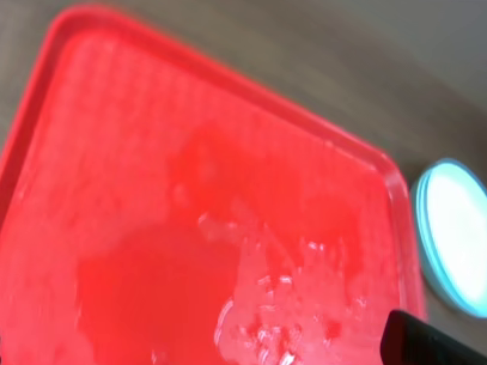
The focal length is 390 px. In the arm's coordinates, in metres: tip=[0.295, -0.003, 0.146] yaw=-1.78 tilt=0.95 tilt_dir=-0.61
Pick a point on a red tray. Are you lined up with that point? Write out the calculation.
Red tray: pixel (190, 266)
Spot straight below the gripper: (56, 343)
Error right in the image ≈ 0.088 m
Error up in the image ≈ 0.056 m
Image right, in the arm's axes = (cos(yaw), sin(yaw)) = (cos(-1.78), sin(-1.78)) = (-0.208, -0.978)
Image up, in the arm's axes = (-sin(yaw), cos(yaw)) = (0.978, -0.208)
Move = error right · image right + error up · image up = 0.088 · (-0.208, -0.978) + 0.056 · (0.978, -0.208) = (0.036, -0.098) m
New position = tip + move = (0.295, -0.003) + (0.036, -0.098) = (0.331, -0.101) m
Distance to move = √(0.036² + (-0.098)²) = 0.104 m
Lined up (within 0.02 m)? 0.104 ≥ 0.02, so no
